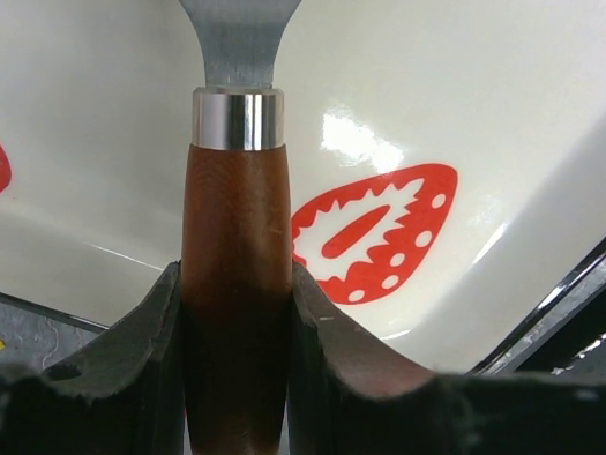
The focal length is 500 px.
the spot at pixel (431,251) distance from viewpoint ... 6.5 in.
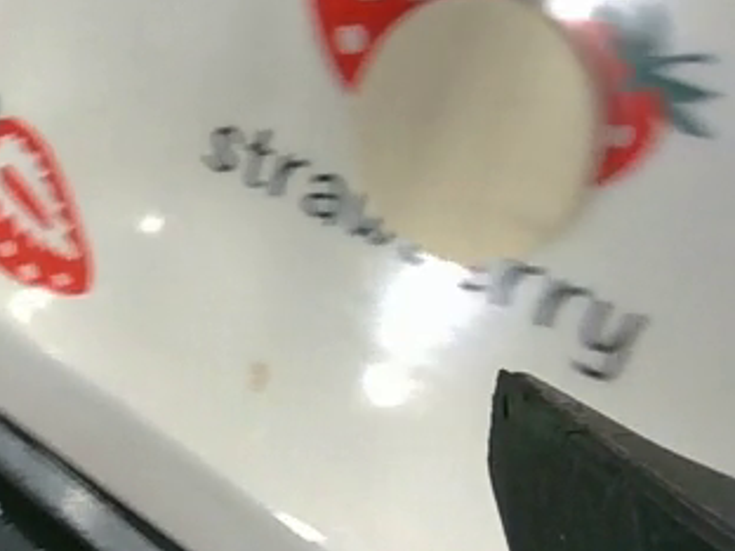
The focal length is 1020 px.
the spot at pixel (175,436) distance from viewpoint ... 10.7 in.
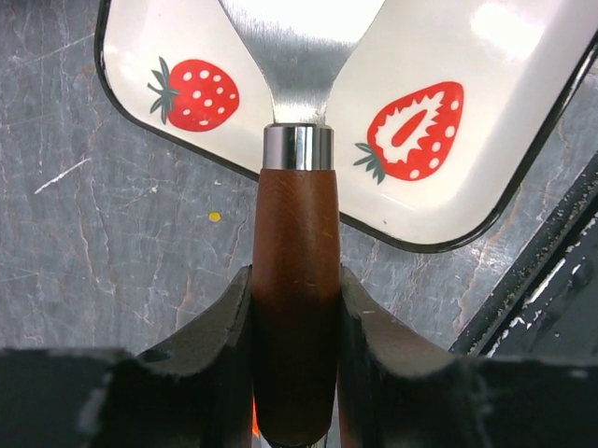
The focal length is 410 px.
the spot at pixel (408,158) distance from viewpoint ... 9.1 in.
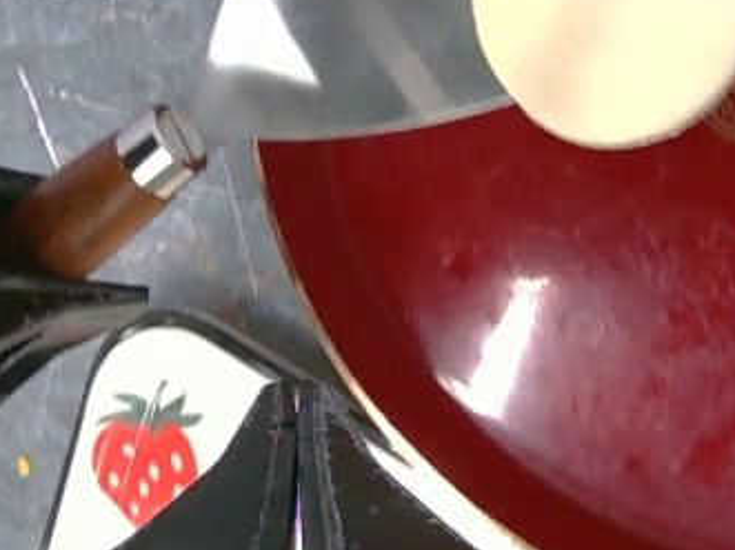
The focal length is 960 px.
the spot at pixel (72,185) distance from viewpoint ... 8.7 in.
